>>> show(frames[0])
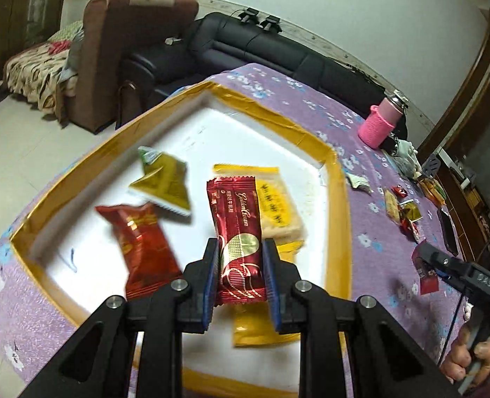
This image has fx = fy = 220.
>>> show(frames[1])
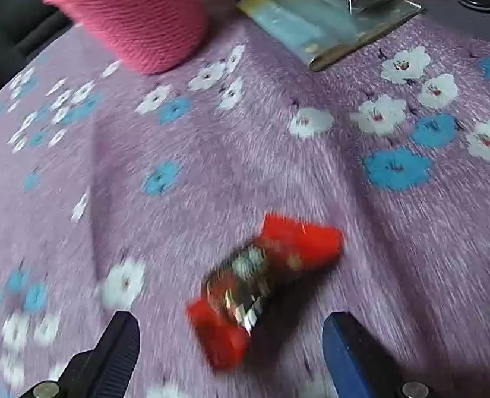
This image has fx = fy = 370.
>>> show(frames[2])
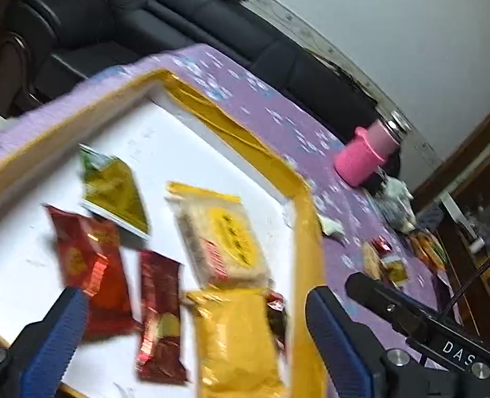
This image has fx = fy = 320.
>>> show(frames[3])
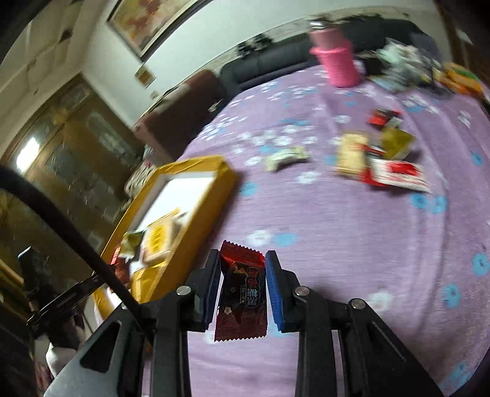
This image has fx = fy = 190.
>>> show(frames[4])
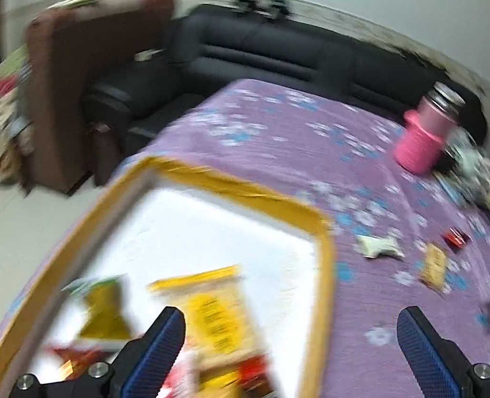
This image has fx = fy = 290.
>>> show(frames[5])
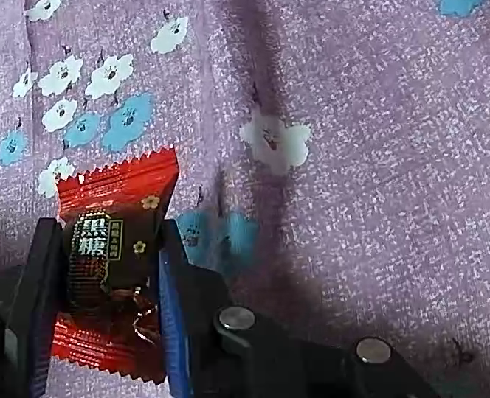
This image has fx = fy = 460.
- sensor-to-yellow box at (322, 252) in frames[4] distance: 282 millimeters
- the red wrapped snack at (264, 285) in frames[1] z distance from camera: 116 millimeters
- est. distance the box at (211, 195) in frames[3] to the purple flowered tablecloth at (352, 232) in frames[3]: 175 millimeters
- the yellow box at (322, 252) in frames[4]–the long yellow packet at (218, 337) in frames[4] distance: 137 millimeters
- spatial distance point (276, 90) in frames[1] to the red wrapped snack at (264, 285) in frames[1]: 99 millimeters
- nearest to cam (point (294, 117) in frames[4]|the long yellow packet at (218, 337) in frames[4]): The long yellow packet at (218, 337) in frames[4]
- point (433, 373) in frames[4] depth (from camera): 64 millimeters
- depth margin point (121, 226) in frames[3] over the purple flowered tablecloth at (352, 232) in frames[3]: 189 millimeters
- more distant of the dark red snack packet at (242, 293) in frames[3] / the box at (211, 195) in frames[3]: The box
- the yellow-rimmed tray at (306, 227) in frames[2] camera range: 338 millimeters
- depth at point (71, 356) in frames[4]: 160 millimeters
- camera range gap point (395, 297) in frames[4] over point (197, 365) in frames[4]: 97 millimeters
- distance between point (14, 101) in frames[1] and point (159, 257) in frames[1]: 387 millimeters
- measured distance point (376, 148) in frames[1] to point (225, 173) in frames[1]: 69 millimeters
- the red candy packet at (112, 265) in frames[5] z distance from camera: 111 millimeters
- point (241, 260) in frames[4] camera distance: 291 millimeters
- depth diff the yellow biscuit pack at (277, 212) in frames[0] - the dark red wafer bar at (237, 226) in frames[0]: 77 millimeters
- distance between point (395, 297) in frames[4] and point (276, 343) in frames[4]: 154 millimeters
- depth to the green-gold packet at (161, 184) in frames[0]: 158 millimeters
